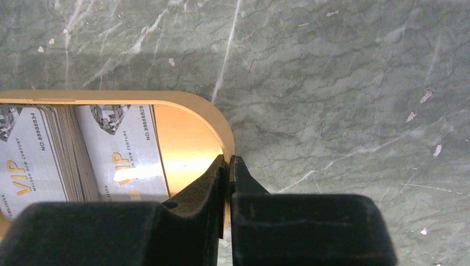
Prompt: side-to-side offset of the printed silvery card near (116, 124) from fingertips
a: right 8 cm b: left 8 cm
Response: b: left 8 cm

Prompt: Report the depth value at the printed silvery card near (116, 124).
a: 17 cm b: 35 cm
Response: a: 17 cm

